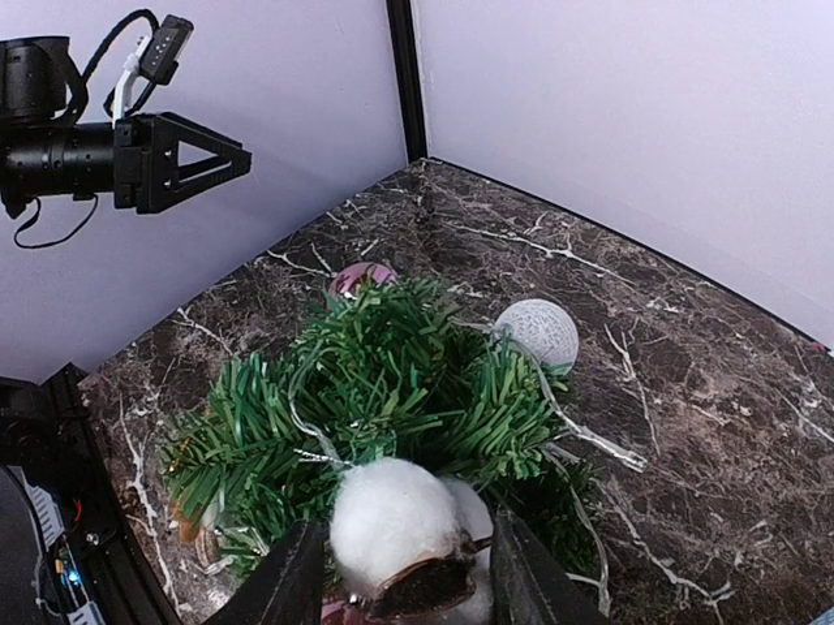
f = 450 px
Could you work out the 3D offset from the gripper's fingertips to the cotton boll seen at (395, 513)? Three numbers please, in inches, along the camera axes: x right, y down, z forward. (-0.1, -0.5, -0.4)
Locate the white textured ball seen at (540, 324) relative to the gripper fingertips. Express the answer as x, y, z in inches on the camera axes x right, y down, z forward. (2.8, -1.8, 5.3)
